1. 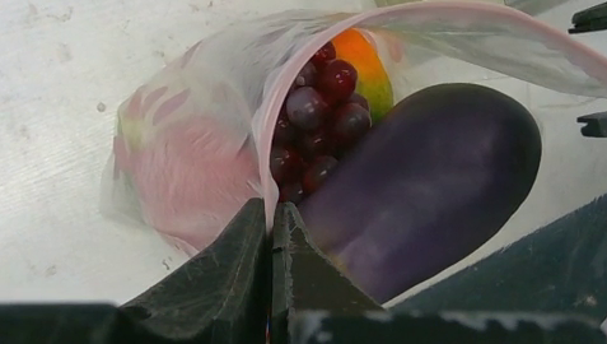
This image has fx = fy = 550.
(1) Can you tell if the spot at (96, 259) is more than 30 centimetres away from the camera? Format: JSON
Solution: {"answer": true}
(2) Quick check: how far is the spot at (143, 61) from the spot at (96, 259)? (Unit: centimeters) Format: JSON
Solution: {"answer_cm": 15.6}
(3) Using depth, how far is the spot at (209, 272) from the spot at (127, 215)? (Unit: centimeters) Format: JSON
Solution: {"answer_cm": 34.7}
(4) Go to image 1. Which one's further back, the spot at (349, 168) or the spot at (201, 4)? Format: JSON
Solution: {"answer": "spot at (201, 4)"}
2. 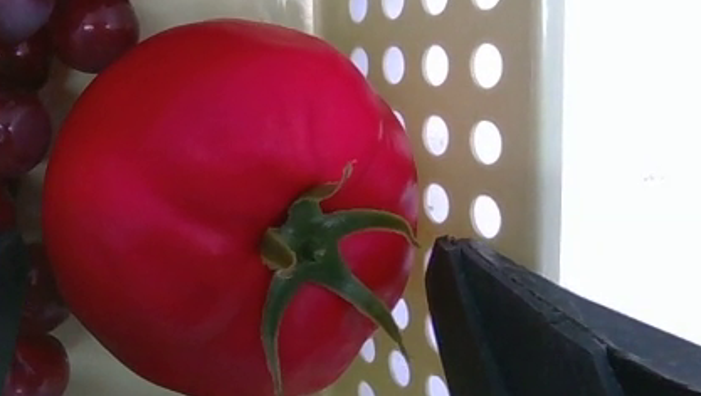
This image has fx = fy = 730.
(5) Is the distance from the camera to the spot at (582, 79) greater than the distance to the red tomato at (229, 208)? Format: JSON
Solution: {"answer": true}
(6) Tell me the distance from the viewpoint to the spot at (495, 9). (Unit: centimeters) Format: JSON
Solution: {"answer_cm": 14.2}
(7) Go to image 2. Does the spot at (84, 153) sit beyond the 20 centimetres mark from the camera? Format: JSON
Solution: {"answer": false}
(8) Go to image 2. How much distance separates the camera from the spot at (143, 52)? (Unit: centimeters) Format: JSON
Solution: {"answer_cm": 13.2}
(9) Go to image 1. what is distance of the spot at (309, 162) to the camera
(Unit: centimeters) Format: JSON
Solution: {"answer_cm": 24.9}
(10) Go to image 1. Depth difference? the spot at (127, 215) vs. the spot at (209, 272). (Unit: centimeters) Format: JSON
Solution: {"answer_cm": 32.6}
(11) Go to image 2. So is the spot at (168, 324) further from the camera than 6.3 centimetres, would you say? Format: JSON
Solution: {"answer": true}
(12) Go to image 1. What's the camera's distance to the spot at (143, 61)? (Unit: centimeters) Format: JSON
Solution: {"answer_cm": 42.8}
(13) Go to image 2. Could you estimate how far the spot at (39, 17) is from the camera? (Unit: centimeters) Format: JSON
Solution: {"answer_cm": 12.8}
